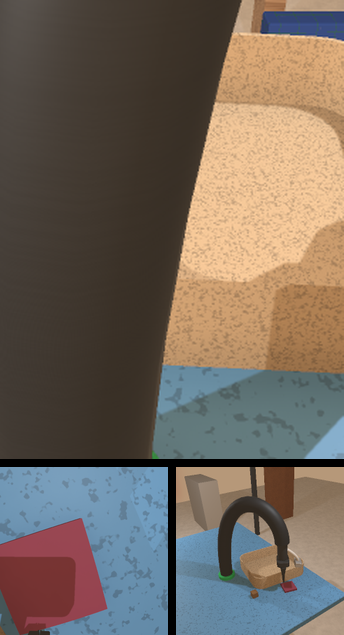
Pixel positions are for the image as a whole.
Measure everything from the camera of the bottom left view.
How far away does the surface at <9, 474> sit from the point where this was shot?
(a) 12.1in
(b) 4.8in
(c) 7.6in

b

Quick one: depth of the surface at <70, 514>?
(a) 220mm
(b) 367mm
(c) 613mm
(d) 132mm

d

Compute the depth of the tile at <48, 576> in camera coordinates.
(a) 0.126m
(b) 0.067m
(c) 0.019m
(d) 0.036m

a

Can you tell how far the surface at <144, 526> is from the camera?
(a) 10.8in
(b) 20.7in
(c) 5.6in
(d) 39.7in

c

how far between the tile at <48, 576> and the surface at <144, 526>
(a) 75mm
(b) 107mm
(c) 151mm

a

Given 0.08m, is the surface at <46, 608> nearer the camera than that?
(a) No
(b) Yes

a

